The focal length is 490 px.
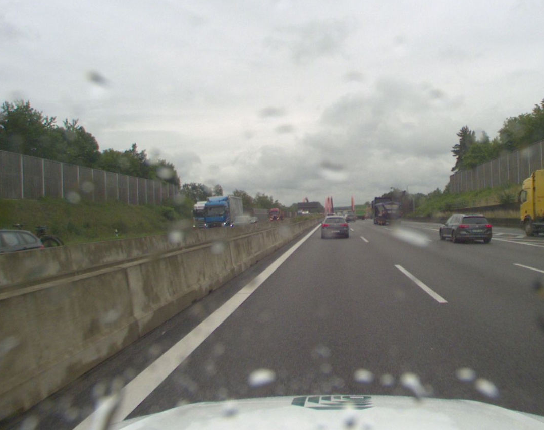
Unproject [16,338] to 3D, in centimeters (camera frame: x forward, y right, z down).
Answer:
(420, -201, 98)

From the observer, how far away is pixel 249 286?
10.3 metres

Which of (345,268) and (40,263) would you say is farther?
(345,268)

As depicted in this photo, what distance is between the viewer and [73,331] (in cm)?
497

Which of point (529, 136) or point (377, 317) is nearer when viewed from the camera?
point (377, 317)

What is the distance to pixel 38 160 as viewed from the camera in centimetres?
6029

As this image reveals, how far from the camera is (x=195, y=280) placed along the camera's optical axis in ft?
29.7

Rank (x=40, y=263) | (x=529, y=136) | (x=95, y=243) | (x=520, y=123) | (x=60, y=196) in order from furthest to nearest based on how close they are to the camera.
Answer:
1. (x=520, y=123)
2. (x=60, y=196)
3. (x=529, y=136)
4. (x=95, y=243)
5. (x=40, y=263)

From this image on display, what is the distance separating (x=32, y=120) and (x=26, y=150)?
372 cm

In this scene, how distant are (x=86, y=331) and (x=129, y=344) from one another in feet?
2.36

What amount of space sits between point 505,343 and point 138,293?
15.0 feet

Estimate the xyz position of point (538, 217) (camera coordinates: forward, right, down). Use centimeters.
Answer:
(2809, 1628, 14)

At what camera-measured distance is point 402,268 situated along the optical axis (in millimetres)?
12794

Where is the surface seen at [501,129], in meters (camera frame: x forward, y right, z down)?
(69.87, 34.67, -12.54)

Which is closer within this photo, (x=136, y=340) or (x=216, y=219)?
(x=136, y=340)

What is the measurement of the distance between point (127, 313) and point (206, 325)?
109 centimetres

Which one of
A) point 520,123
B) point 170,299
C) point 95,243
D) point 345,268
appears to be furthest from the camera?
point 520,123

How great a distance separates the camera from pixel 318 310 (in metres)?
7.53

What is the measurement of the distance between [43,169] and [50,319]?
61.8m

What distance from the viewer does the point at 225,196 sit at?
5797 centimetres

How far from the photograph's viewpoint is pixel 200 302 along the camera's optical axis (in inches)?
332

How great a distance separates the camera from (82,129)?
74.5 m

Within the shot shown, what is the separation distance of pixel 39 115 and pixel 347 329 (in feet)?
212
